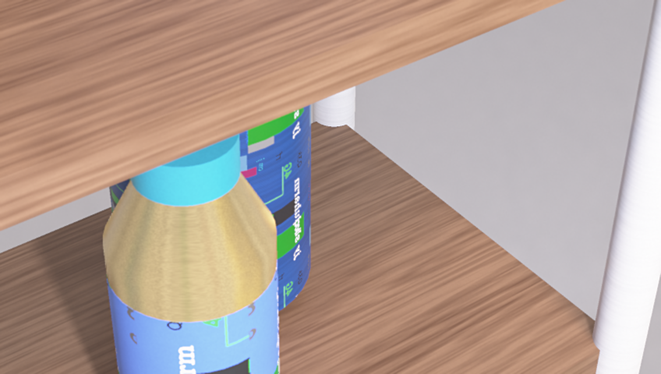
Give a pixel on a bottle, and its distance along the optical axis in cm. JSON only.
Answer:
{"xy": [193, 269], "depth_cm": 36.1}

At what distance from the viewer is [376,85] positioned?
2.42 m

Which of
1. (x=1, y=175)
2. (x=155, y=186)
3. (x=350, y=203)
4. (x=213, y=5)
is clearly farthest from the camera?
(x=350, y=203)

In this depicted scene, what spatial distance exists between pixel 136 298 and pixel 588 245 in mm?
1773

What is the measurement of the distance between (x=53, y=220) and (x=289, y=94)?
1.86 m

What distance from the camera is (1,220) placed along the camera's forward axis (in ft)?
0.88

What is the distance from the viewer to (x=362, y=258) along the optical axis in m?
0.49

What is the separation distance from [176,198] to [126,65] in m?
0.07

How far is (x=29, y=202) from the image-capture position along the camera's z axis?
27.2 cm

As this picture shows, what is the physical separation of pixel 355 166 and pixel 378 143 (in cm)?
174.9

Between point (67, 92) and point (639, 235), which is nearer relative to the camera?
point (67, 92)

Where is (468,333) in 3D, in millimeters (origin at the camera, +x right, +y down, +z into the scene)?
(48, 50, 463)

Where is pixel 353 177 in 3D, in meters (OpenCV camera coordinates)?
(0.009, -0.004, 0.531)

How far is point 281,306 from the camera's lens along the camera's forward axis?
0.46 m

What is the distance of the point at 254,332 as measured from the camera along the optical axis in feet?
1.25

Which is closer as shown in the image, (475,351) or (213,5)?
(213,5)

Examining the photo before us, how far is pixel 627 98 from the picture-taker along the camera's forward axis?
2.40 meters

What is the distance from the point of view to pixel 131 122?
279 millimetres
